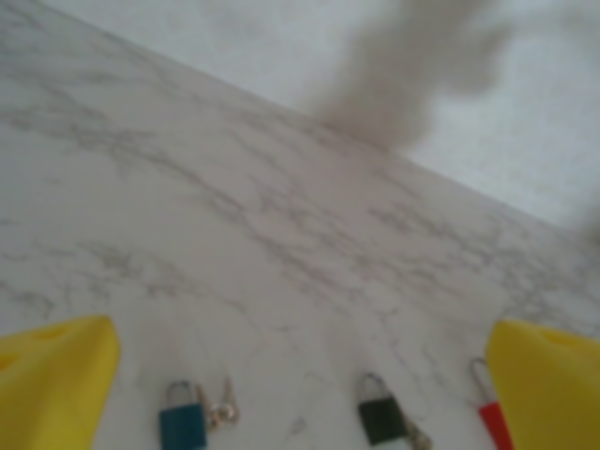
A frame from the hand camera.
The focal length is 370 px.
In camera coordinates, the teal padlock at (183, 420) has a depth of 21 centimetres.
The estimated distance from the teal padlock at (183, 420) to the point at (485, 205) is 57 centimetres.
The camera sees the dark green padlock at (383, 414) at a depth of 27 centimetres.
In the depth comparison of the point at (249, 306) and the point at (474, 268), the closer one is the point at (249, 306).
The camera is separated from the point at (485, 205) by 62 centimetres.
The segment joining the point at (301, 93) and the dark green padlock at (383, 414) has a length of 43 centimetres.
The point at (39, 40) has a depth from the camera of 41 centimetres.
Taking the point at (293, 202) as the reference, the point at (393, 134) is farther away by 17 centimetres.
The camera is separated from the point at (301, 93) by 53 centimetres.
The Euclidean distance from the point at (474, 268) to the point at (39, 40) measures 59 centimetres.
